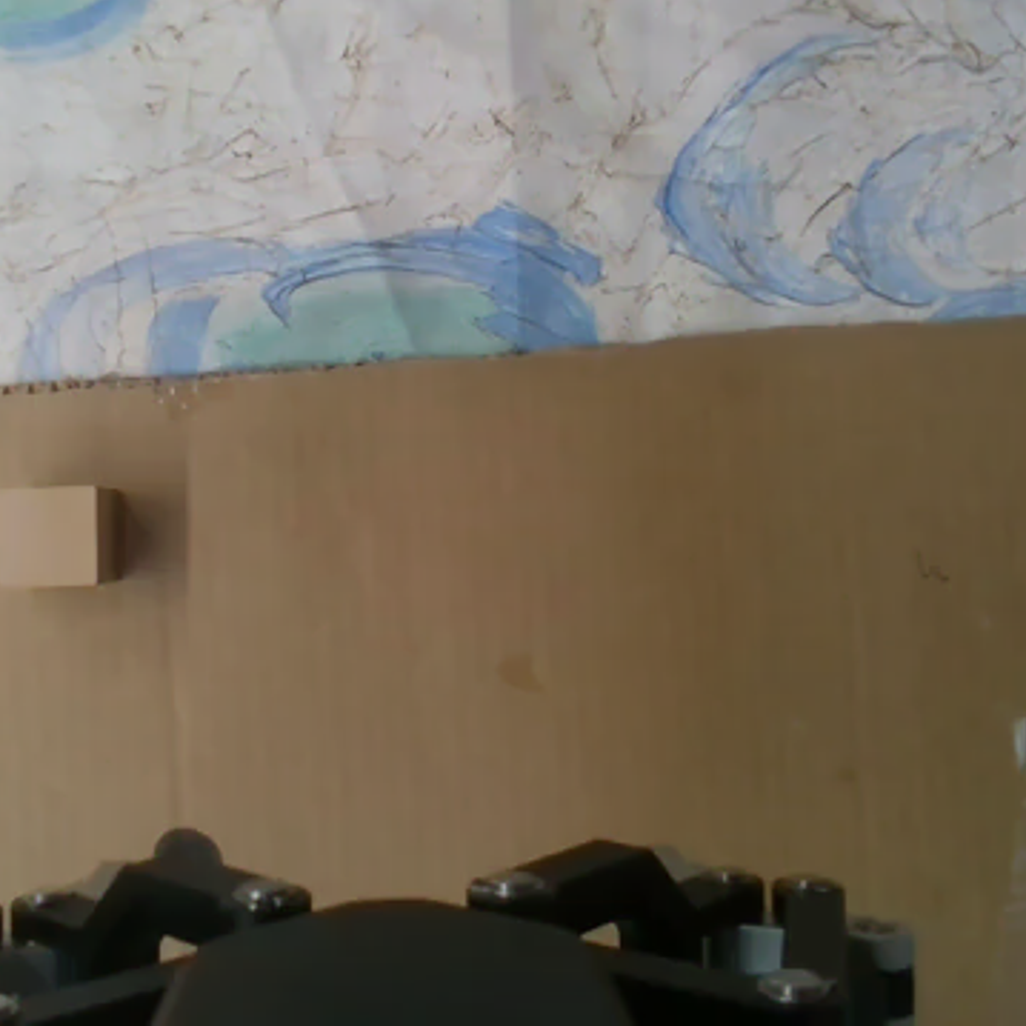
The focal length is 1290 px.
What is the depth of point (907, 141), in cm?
44.3
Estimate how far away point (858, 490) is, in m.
0.437
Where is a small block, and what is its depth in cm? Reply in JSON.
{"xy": [55, 521], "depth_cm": 40.4}
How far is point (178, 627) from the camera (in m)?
0.434
